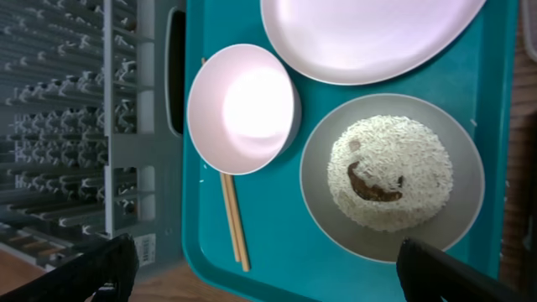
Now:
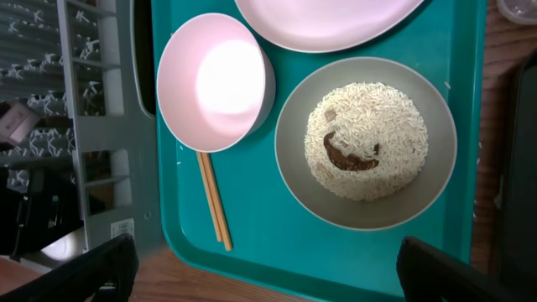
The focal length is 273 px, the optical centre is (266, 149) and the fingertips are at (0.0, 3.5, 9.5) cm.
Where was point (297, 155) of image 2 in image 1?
[320, 182]
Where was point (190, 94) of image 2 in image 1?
[217, 117]
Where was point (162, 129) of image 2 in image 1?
[188, 149]
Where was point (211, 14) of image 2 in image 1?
[242, 45]
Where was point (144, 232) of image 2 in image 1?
[165, 248]
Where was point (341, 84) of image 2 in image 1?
[366, 116]
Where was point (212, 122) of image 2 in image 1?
[239, 146]
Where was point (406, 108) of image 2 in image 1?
[431, 143]
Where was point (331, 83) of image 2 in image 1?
[357, 115]
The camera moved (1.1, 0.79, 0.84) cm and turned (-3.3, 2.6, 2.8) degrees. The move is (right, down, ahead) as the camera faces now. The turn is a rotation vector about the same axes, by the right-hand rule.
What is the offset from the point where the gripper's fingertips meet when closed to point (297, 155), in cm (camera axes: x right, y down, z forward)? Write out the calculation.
In image 1: (320, 182)
Lens distortion: small
Without the rotation = (320, 182) rotated by (3.3, -2.6, -2.8) degrees = (308, 164)
Parallax in x = 308 - 297 = 11 px
Pixels from centre = 308 - 266 = 42 px
Depth = (focal length * move right - pixels from centre * move ahead) / parallax = (273 * 1.1 - 42 * 0.84) / 11 = (300.3 - 35.28) / 11 = 265.02 / 11 = 24.1 cm
Right of the camera = (x - centre x) * depth / focal length = (297 - 266) * 24.1 / 273 = 2.7 cm
Down from the camera = (y - centre y) * depth / focal length = (155 - 149) * 24.1 / 273 = 0.5 cm
Offset = (right, down, depth) - fingertips = (2.7, 0.5, 24.1) - (0.0, 3.5, 9.5) = (2.7, -3.0, 14.6) cm
Between the fingers? no
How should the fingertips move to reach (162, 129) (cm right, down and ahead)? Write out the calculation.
In image 1: (188, 149)
Lens distortion: small
Without the rotation = (188, 149) rotated by (3.3, -2.6, -2.8) degrees = (174, 137)
Parallax in x = 174 - 162 = 12 px
Pixels from centre = 174 - 266 = -92 px
Depth = (focal length * move right - pixels from centre * move ahead) / parallax = (273 * 1.1 - (-92) * 0.84) / 12 = (300.3 - (-77.28)) / 12 = 377.58 / 12 = 31.5 cm
Right of the camera = (x - centre x) * depth / focal length = (162 - 266) * 31.5 / 273 = -12.0 cm
Down from the camera = (y - centre y) * depth / focal length = (129 - 149) * 31.5 / 273 = -2.3 cm
Offset = (right, down, depth) - fingertips = (-12.0, -2.3, 31.5) - (0.0, 3.5, 9.5) = (-12.0, -5.8, 22.0) cm
Between the fingers? no
